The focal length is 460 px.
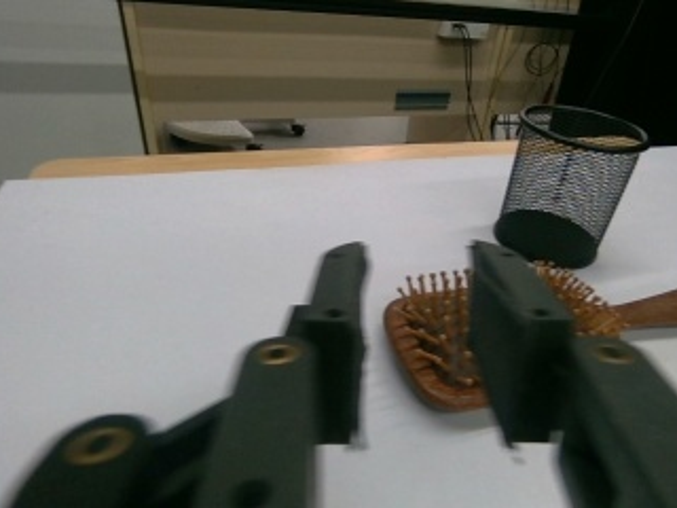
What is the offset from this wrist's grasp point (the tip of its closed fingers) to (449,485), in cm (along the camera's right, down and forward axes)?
(2.9, 9.1, 7.8)

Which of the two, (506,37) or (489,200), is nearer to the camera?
(489,200)

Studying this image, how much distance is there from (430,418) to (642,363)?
168mm

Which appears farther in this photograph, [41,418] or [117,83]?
[117,83]

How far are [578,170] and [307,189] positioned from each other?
22.5cm

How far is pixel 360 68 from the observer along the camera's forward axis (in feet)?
4.841

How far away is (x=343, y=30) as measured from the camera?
138.9cm

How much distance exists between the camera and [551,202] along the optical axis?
0.310 metres

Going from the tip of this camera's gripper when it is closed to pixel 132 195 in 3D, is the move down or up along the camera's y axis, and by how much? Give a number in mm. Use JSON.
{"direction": "up", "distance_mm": 55}

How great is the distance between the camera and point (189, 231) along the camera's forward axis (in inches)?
13.60

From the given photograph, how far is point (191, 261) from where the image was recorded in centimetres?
31.5

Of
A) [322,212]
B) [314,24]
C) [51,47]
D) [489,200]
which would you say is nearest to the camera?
[322,212]

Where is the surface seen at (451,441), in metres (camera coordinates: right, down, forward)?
(0.052, 0.086, 0.208)

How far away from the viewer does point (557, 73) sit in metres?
1.658

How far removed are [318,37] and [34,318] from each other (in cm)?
131.8

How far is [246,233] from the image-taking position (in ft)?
1.143

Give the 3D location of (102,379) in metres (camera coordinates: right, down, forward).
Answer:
(-0.113, 0.061, 0.229)

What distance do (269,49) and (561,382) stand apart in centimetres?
145.9

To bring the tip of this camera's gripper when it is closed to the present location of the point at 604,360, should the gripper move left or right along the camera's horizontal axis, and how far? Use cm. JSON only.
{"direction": "right", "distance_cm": 2.2}

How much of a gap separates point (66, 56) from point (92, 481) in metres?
1.442

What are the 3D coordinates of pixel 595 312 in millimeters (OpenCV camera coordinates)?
(156, 35, 267)

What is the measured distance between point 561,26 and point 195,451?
1498 millimetres

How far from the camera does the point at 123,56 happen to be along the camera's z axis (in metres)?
1.253

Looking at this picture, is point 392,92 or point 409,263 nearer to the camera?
point 409,263

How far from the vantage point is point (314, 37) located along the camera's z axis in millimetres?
1380

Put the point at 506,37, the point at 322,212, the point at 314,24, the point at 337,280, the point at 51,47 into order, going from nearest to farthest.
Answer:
the point at 337,280 → the point at 322,212 → the point at 51,47 → the point at 314,24 → the point at 506,37

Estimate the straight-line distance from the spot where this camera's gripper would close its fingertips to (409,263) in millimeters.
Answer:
219
